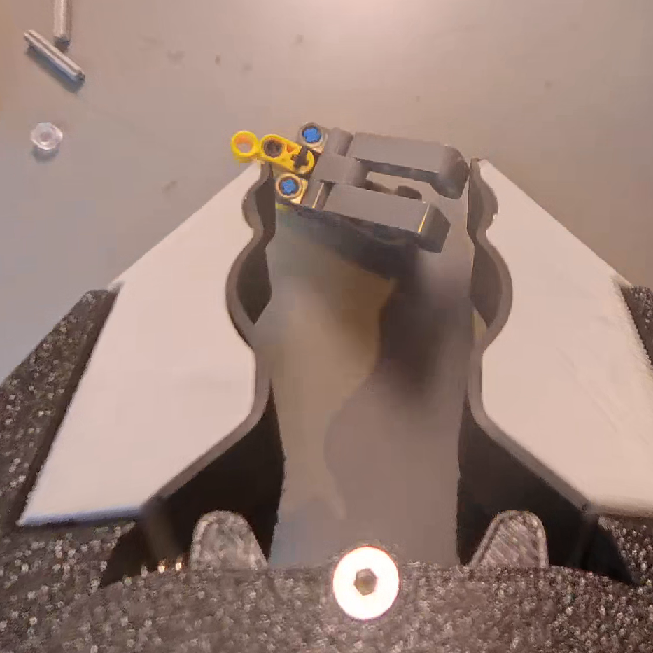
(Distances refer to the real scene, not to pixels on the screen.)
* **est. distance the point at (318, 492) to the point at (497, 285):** 8.0 cm.
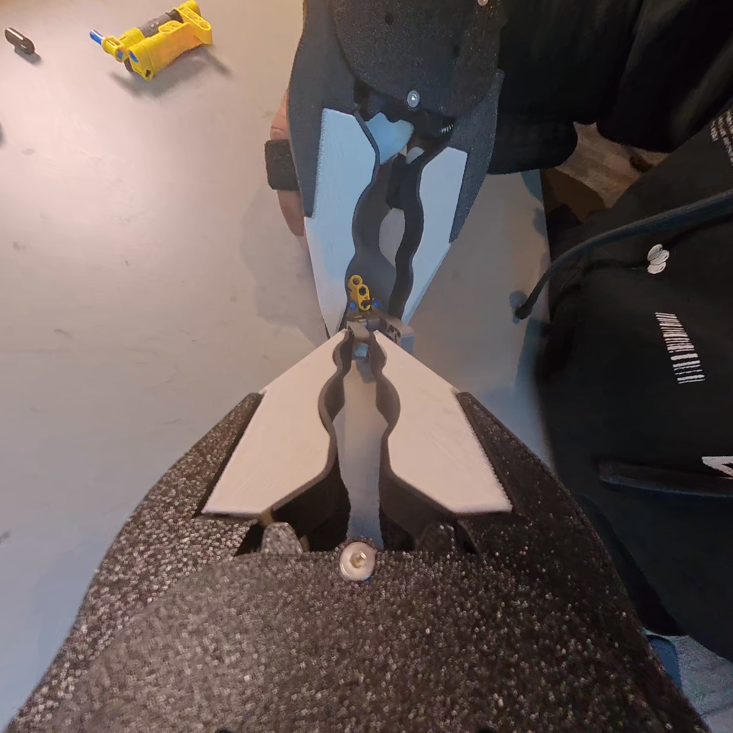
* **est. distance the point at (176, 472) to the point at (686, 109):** 38.9 cm.
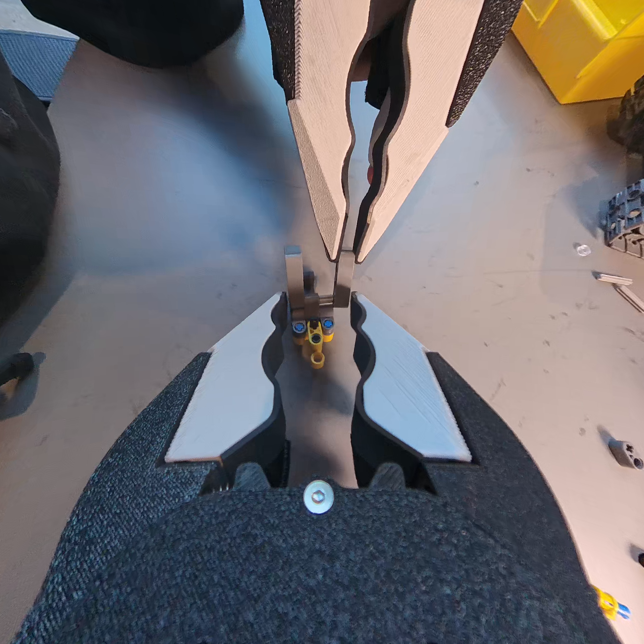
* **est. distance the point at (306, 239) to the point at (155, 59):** 18.8 cm.
